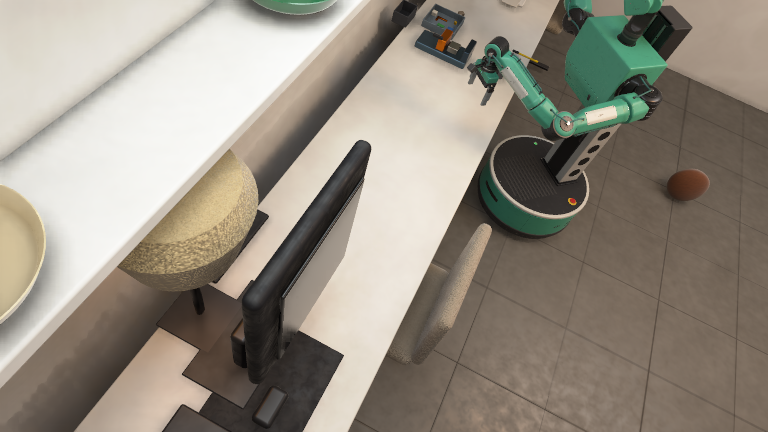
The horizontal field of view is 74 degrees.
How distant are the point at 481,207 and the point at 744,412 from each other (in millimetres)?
1656

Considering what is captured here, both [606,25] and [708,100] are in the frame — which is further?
[708,100]

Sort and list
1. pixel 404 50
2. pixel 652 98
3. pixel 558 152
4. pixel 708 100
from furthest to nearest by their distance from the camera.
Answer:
pixel 708 100 > pixel 558 152 > pixel 404 50 > pixel 652 98

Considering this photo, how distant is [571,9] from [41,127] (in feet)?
6.893

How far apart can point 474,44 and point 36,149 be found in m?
1.954

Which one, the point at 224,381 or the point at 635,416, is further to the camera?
the point at 635,416

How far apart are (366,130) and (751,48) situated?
3397 millimetres

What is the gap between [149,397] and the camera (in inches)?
53.53

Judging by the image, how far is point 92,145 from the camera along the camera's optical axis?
0.830 meters

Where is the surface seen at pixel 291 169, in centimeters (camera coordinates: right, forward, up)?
(-34.1, 187.1, 17.1)

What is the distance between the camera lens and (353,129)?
2041mm

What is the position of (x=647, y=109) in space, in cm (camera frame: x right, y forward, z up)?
(101.5, 195.7, 41.0)

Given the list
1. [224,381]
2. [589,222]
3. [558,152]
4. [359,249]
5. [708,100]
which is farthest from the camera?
[708,100]

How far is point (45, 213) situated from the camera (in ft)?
2.458

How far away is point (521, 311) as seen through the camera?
102.56 inches

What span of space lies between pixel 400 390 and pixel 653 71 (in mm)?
1697

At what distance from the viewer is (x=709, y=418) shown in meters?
2.477

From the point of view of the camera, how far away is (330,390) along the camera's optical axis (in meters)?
1.461

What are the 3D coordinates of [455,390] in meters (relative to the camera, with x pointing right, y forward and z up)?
(0.325, 2.310, -0.794)

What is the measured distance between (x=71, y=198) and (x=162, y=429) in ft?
2.659

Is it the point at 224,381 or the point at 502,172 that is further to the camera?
the point at 502,172

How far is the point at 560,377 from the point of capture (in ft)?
8.022

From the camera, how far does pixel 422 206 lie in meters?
1.893
